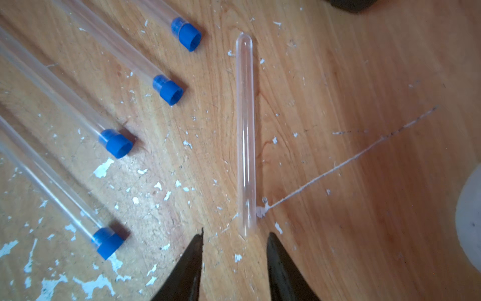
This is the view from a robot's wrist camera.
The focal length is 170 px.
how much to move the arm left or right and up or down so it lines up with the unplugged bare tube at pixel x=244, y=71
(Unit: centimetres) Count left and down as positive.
[-0.7, -7.7]

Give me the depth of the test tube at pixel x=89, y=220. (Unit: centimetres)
14.7

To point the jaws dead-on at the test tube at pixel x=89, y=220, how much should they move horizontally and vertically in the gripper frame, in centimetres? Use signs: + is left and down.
[+12.9, +3.2]

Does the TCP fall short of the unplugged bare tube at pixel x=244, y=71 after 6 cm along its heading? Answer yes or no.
Yes

